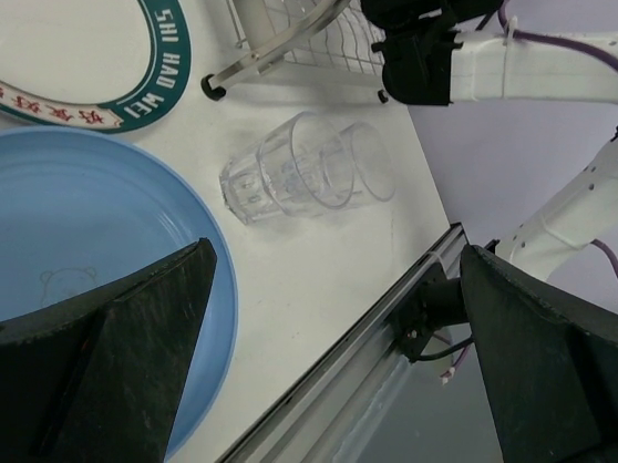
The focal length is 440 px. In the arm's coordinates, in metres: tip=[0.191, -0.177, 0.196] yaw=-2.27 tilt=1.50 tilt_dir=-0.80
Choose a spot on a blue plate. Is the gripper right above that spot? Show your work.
Blue plate: at (94, 208)
Spot straight below the gripper: (69, 330)
Offset right in the image ≈ -0.012 m, after correcting for the viewing angle (in raw pixels, the point is right of the landing spot)
Offset up in the image ≈ 0.072 m
Image right, in the arm's axes = (cos(yaw), sin(yaw)) = (cos(-2.27), sin(-2.27)) = (-0.644, -0.765)
Image up, in the arm's axes = (-sin(yaw), cos(yaw)) = (0.765, -0.644)
Move = offset right × image right + offset up × image up = -0.012 × (-0.644, -0.765) + 0.072 × (0.765, -0.644) = (0.063, -0.037) m
New position = tip + move = (0.191, -0.177) + (0.063, -0.037) = (0.254, -0.214) m
Distance to move = √(0.063² + (-0.037)²) = 0.073 m
Lined up (within 0.02 m)? 0.073 ≥ 0.02, so no
